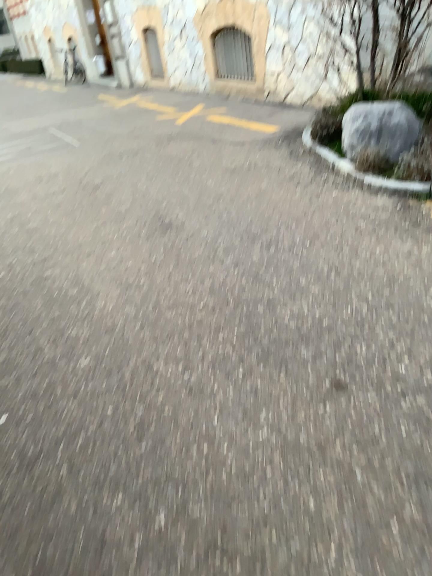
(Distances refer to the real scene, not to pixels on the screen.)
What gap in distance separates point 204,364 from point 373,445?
0.77 m

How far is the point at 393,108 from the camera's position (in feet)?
12.0

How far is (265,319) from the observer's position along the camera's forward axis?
89.1 inches

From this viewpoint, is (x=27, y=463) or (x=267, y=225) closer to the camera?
(x=27, y=463)

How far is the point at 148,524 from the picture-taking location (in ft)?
4.76

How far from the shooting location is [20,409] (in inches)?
79.7

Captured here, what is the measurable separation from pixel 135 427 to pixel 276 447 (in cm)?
55

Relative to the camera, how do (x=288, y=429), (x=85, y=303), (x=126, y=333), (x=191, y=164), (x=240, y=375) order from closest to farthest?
(x=288, y=429), (x=240, y=375), (x=126, y=333), (x=85, y=303), (x=191, y=164)

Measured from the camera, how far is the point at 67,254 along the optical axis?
11.0 feet

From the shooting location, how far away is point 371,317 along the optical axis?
2.13m

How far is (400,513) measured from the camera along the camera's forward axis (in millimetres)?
1339

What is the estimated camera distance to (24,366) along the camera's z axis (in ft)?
7.54

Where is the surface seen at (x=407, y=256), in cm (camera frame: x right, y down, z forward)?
(100, -13, 250)

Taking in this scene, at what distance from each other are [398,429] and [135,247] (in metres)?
2.14

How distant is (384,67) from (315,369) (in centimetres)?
334

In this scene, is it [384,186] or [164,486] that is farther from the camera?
[384,186]

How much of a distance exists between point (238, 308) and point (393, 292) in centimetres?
74

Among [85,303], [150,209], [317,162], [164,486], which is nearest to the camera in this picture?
[164,486]

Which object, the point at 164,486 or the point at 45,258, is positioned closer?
the point at 164,486

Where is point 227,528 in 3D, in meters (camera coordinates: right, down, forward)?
(0.04, 0.72, 1.39)

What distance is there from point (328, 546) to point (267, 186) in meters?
2.92

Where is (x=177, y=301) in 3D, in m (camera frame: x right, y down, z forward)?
(-0.20, 0.10, 2.55)

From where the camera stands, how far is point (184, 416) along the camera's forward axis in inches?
71.4
